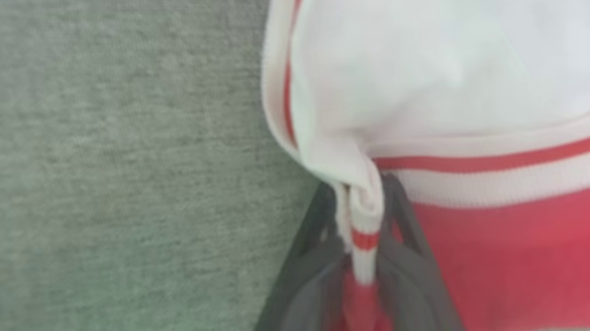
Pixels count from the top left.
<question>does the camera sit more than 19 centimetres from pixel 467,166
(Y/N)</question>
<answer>N</answer>
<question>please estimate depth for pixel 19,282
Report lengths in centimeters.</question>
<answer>9.9 centimetres</answer>
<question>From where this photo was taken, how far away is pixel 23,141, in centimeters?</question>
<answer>9.1 centimetres</answer>
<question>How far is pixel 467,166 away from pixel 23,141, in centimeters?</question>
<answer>8.7 centimetres</answer>
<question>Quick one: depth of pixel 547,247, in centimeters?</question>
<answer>9.5 centimetres</answer>
